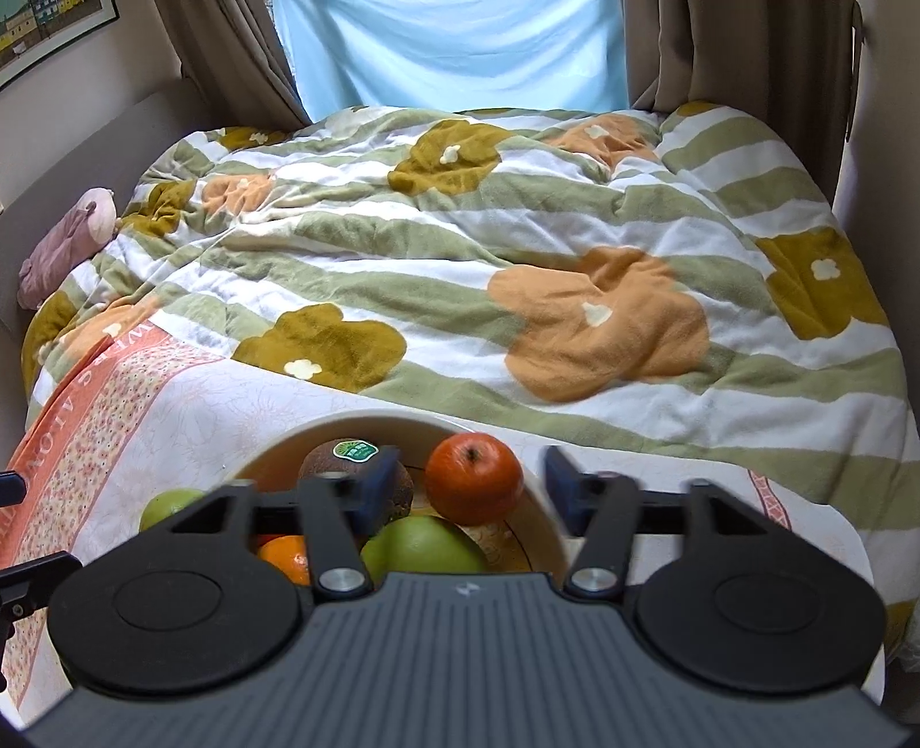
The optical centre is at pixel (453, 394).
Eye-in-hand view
> Give three numbers, x, y, z, in cm: the position of the kiwi relative to the camera, with axes x right, y down, z forward.
(-5.2, 4.7, 17.7)
